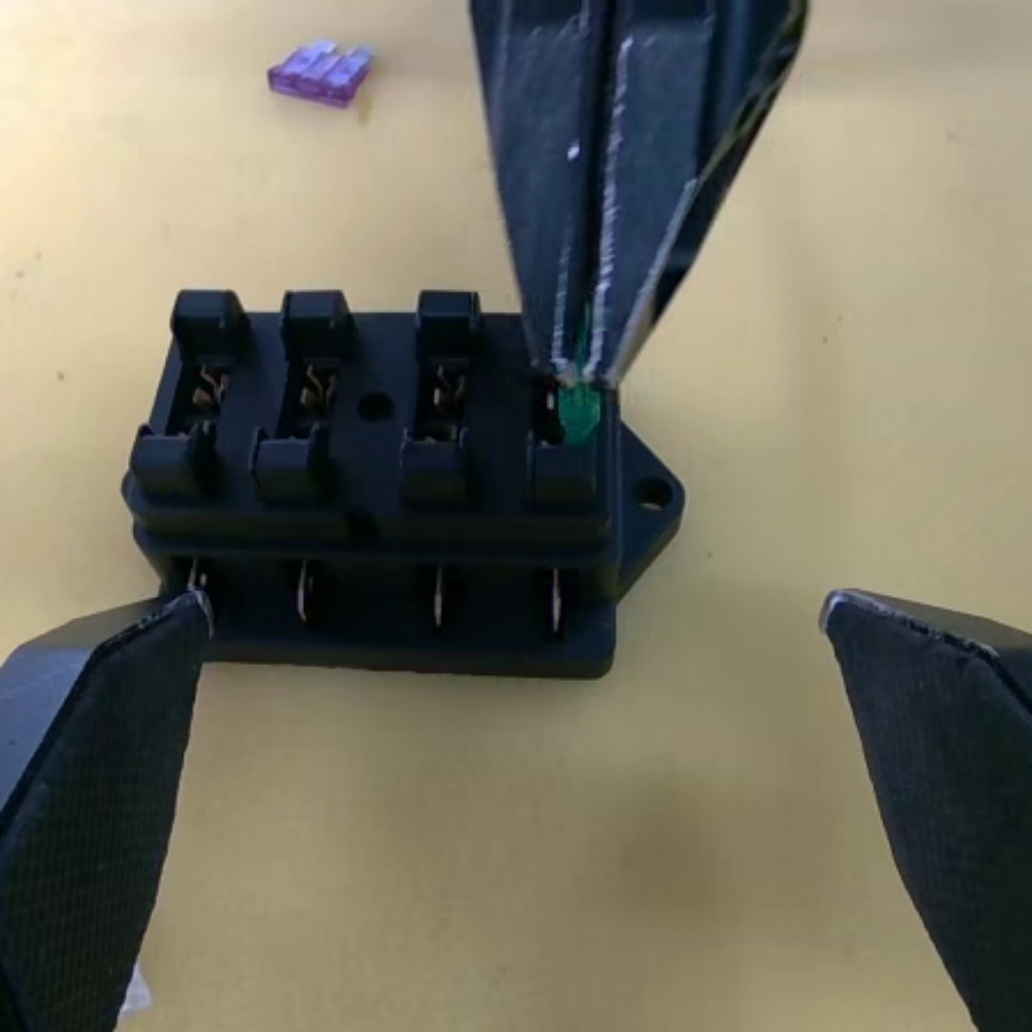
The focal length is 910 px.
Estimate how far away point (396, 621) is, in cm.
12.5
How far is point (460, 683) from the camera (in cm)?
12.9
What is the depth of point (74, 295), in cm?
17.4
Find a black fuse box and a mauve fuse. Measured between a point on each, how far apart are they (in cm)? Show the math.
Black fuse box: at (384, 495), depth ≈ 11.4 cm
Mauve fuse: at (322, 72), depth ≈ 19.3 cm
Difference across the image ≈ 9.6 cm
Depth difference = 19.3 − 11.4 = 7.9 cm
Total distance = √(difference across the image² + depth difference²) = √(9.6² + 7.9²) = 12.4 cm
